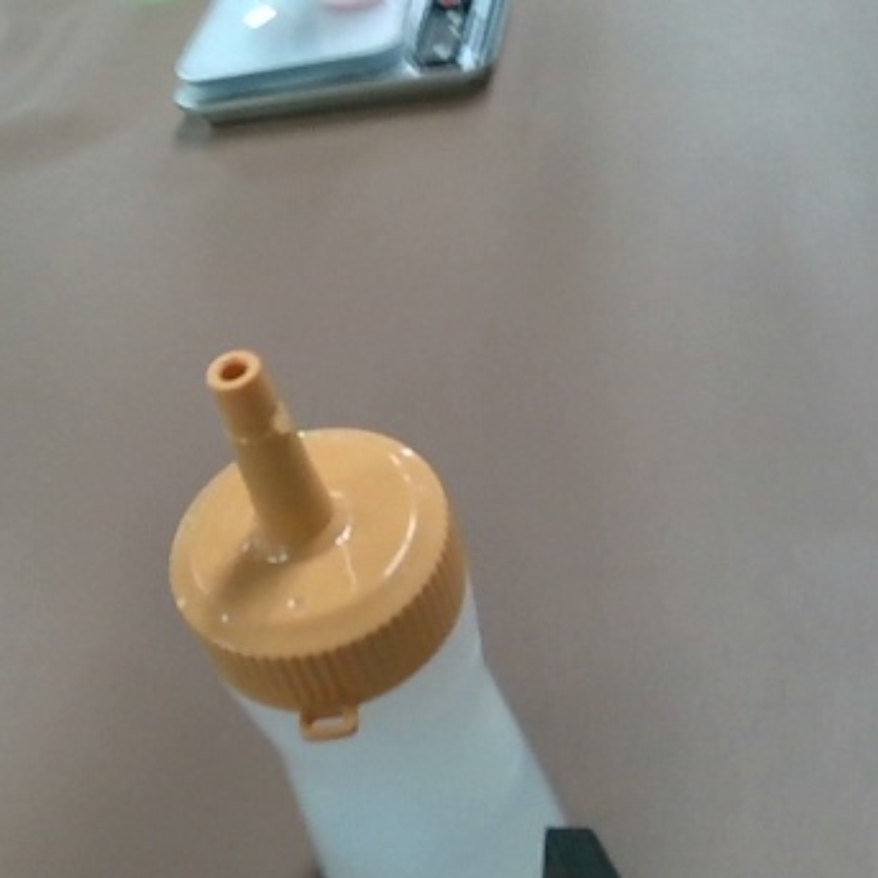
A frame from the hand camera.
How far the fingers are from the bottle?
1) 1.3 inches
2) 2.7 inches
1
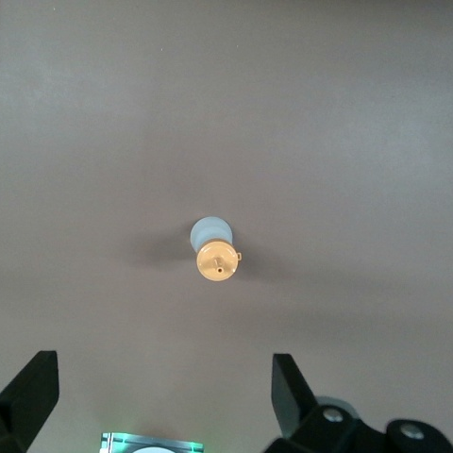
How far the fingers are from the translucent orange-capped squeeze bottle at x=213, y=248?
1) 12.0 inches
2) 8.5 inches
1
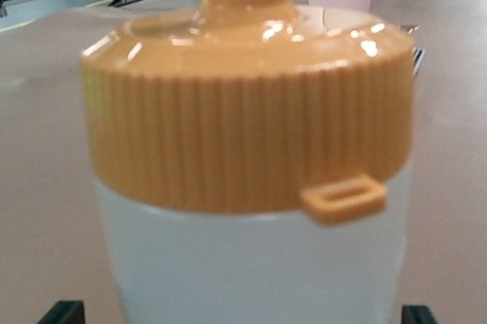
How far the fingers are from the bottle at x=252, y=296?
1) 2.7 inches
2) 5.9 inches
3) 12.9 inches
1
